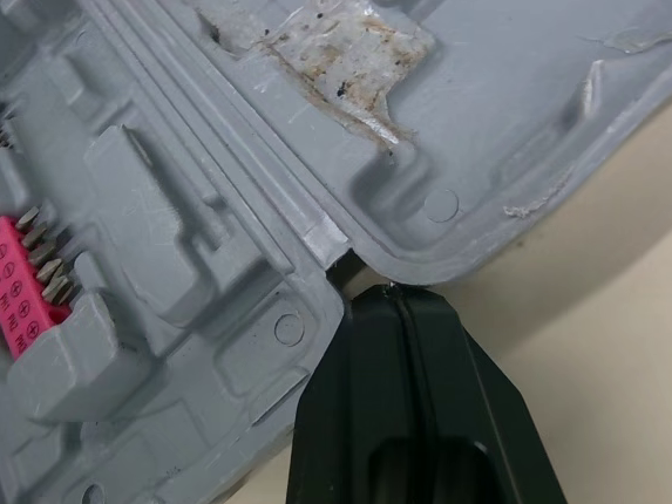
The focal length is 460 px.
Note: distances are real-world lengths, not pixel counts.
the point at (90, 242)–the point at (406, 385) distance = 10.6 cm
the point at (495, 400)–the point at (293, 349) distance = 4.9 cm
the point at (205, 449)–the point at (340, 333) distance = 5.0 cm
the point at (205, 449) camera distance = 10.2 cm
